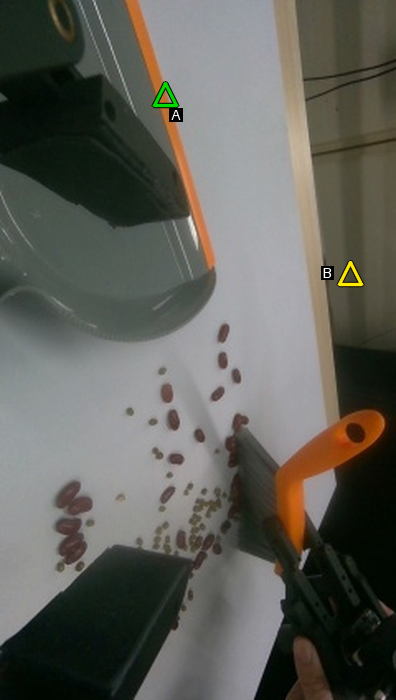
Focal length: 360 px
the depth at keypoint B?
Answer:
From where the picture was taken, keypoint B is about 158.9 centimetres away.
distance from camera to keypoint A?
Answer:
In camera coordinates, keypoint A has a depth of 21.1 centimetres.
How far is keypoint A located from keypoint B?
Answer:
Taking depth into account, keypoint A and keypoint B are 155.6 centimetres apart.
